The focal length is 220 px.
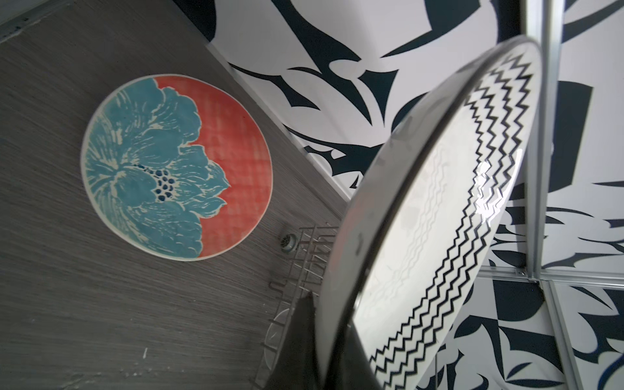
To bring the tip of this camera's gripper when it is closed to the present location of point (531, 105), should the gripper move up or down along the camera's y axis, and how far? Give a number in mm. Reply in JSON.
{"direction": "up", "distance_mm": 96}

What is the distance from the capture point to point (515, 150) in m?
0.149

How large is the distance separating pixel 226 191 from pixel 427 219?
27.1cm

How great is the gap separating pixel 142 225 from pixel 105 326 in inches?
3.94

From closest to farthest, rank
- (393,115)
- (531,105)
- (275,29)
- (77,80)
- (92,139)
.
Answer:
(531,105) < (92,139) < (77,80) < (275,29) < (393,115)

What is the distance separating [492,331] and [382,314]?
0.893 metres

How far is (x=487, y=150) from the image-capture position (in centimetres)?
15.2

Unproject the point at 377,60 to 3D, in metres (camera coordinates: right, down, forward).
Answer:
(0.092, -0.184, 0.338)

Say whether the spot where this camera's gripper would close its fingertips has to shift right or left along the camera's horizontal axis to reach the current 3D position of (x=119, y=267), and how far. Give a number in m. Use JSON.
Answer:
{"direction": "left", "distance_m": 0.218}

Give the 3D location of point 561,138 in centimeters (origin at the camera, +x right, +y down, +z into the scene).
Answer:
(41.4, -7.9, 37.0)

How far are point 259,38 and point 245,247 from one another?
1.027 ft

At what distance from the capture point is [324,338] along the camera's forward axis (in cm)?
6.4

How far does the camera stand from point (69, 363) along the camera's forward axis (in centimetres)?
20.4

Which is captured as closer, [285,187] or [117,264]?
[117,264]

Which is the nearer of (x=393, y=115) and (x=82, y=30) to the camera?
(x=82, y=30)

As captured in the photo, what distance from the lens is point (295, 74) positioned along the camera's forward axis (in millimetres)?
381

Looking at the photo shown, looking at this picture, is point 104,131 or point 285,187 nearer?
point 104,131

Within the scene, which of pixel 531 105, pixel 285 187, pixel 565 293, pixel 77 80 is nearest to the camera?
pixel 531 105

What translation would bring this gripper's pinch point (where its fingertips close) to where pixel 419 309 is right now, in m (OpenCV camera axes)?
(0.082, 0.042, 0.081)

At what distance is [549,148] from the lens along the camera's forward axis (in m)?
0.354

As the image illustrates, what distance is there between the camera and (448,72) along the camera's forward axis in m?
0.328

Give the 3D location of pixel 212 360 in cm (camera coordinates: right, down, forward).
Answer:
(-14.5, 22.2, 29.9)

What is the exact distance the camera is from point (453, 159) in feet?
0.499

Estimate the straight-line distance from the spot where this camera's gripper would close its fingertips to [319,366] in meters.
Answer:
0.034

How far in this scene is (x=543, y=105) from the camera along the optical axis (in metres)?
0.306

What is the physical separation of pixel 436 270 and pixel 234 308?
0.293 m

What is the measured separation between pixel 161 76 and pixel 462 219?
34.7 centimetres
